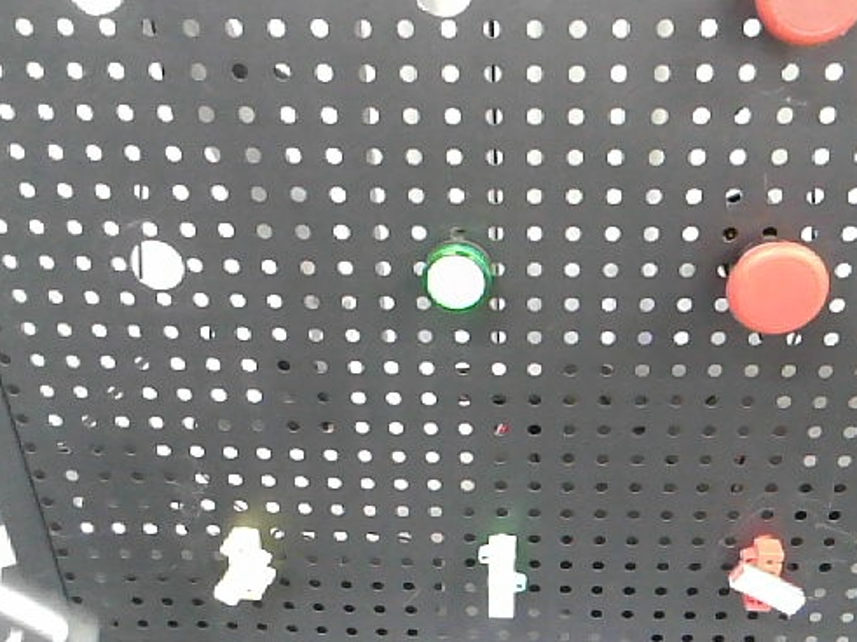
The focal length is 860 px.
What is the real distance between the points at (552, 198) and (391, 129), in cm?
6.8
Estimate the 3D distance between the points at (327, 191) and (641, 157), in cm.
12.6
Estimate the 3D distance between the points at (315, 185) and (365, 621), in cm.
23.3
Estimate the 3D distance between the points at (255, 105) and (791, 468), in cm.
28.1
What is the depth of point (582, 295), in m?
0.36
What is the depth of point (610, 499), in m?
0.41
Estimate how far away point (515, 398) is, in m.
0.39
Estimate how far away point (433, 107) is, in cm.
32.9
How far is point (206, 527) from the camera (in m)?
0.43
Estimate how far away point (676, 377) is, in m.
0.38
